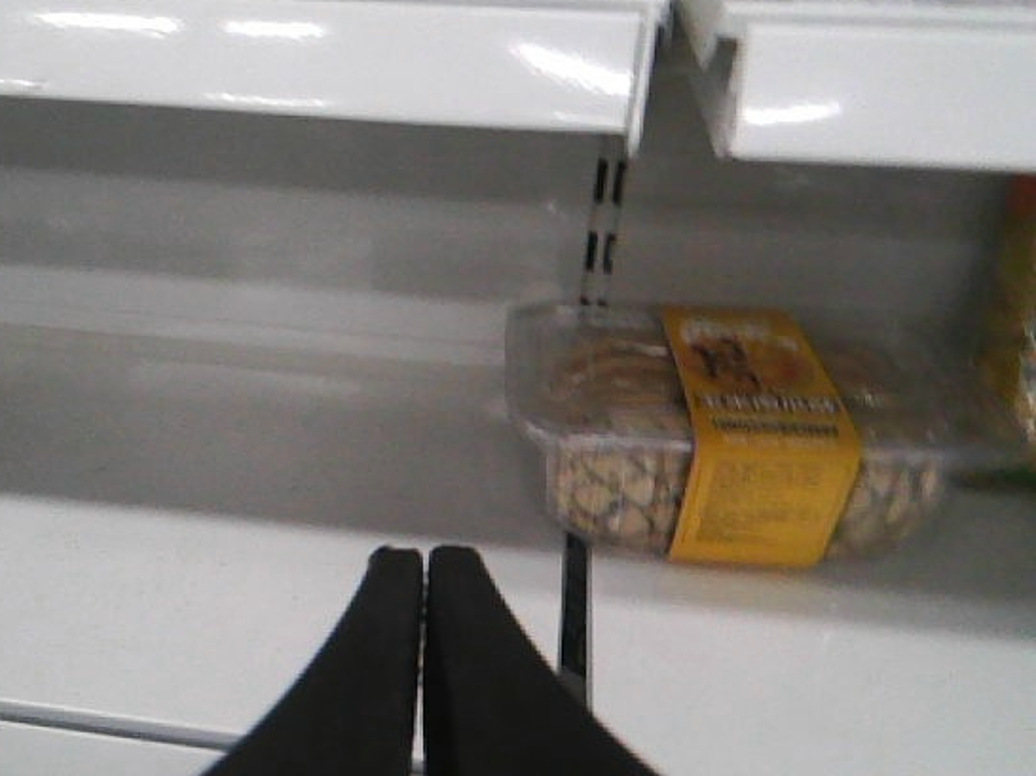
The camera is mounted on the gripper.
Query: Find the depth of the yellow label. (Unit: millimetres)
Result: 424
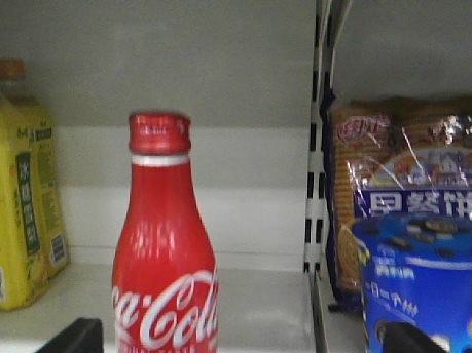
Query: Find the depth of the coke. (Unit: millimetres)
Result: 226
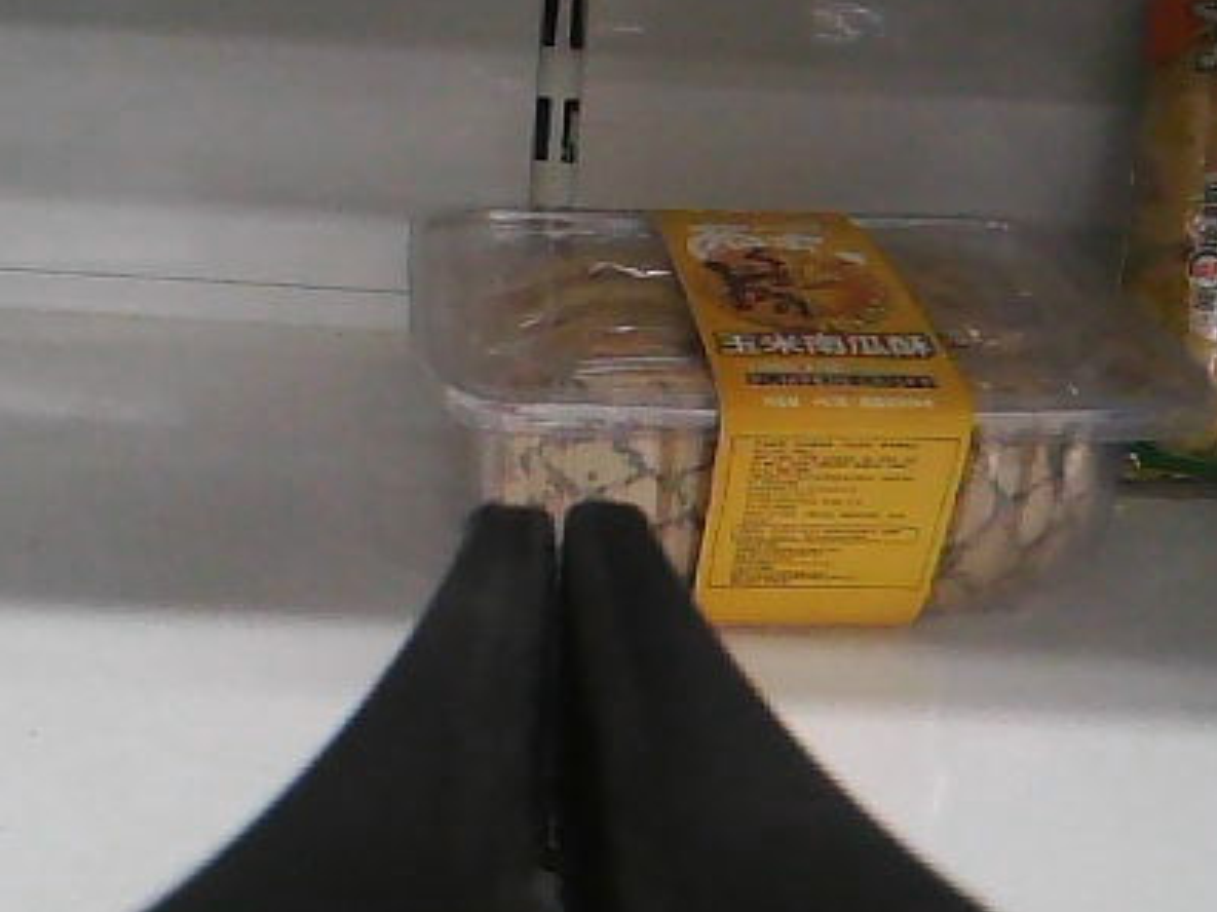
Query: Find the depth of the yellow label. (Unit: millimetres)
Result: 425
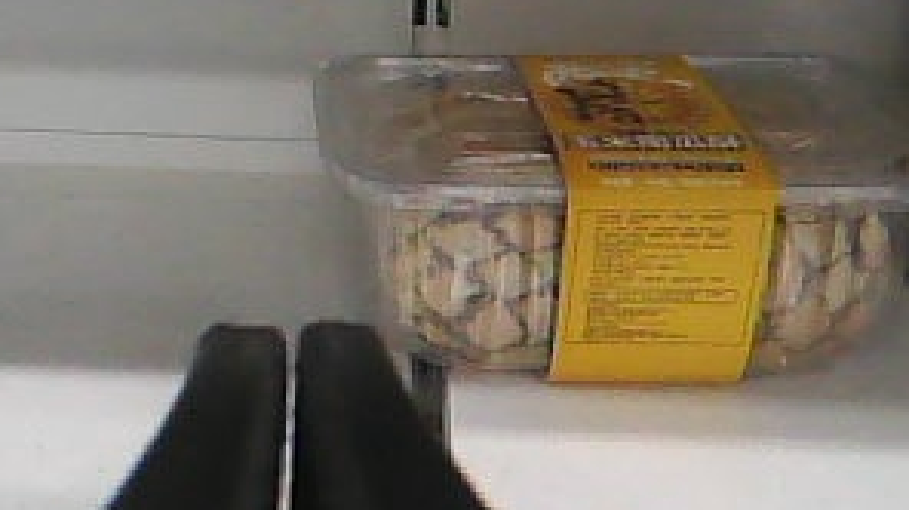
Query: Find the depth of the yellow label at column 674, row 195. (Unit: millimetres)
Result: 528
